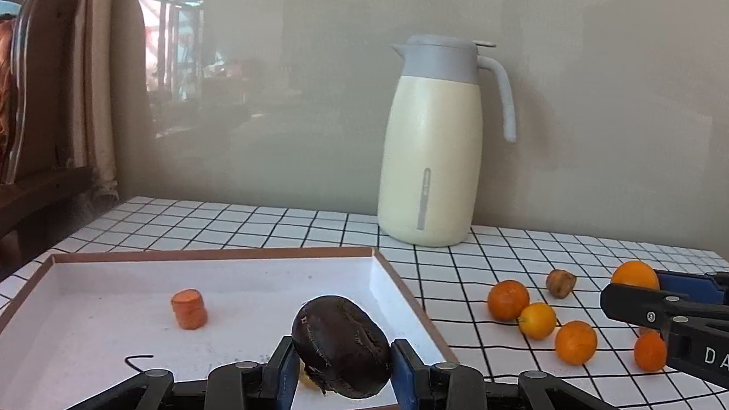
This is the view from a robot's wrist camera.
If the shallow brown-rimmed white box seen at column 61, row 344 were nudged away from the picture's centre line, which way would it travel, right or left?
Left

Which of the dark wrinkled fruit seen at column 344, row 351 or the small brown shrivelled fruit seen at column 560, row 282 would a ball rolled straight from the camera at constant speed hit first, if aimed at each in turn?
The dark wrinkled fruit

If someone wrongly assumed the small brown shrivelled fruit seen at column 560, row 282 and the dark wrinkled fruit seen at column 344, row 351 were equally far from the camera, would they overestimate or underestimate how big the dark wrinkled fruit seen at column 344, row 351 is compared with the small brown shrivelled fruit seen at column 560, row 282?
Overestimate

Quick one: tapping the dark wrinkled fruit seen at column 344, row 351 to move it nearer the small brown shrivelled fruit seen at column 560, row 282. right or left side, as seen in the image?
Left

